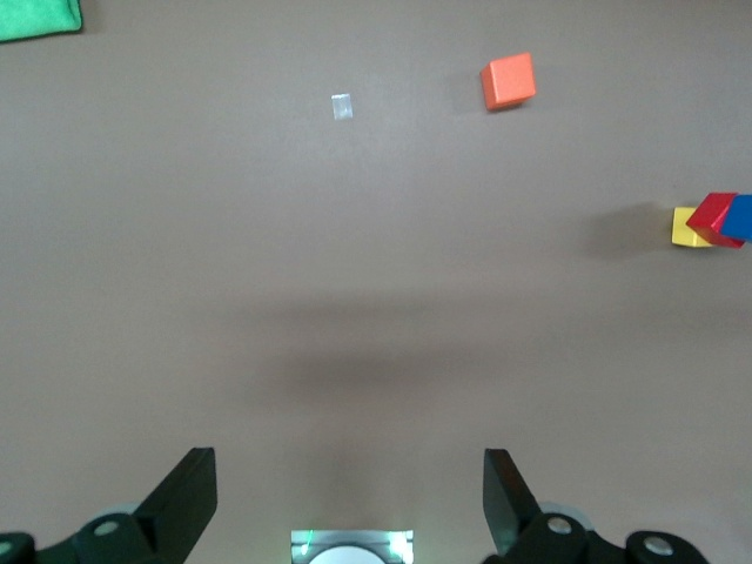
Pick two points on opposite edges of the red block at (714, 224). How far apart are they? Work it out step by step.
Actual size ≈ 6.4 cm
Endpoints: (714, 193), (714, 244)
Size in pixels = 244 - 193 = 51 px
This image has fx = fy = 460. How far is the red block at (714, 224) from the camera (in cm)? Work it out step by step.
Distance = focal length × actual size / size in pixels = 460 × 6.4 / 51 = 57.7 cm
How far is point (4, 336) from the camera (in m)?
0.655
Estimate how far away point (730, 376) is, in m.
0.678
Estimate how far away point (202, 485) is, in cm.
14.0
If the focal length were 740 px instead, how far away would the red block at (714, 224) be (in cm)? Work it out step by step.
Distance = focal length × actual size / size in pixels = 740 × 6.4 / 51 = 92.9 cm
